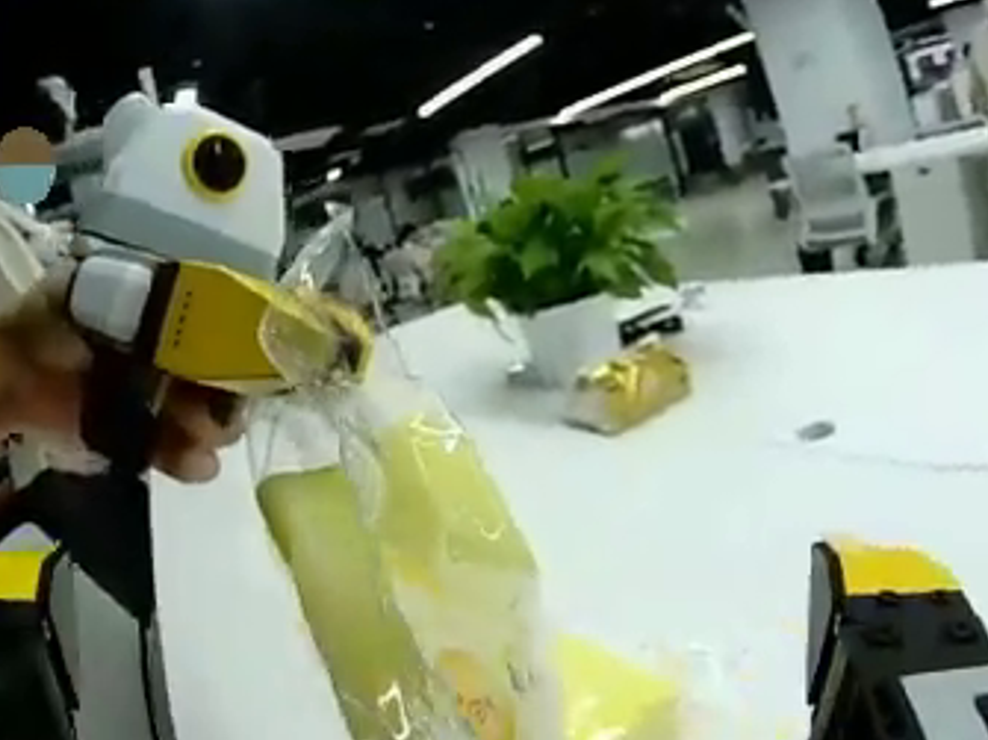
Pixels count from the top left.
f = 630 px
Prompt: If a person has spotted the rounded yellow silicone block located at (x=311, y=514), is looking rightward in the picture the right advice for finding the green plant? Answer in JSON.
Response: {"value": "yes"}

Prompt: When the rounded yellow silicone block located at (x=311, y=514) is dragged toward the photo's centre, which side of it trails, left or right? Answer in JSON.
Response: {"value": "left"}

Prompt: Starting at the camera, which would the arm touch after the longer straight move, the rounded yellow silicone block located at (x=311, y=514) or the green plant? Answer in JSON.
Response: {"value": "the green plant"}

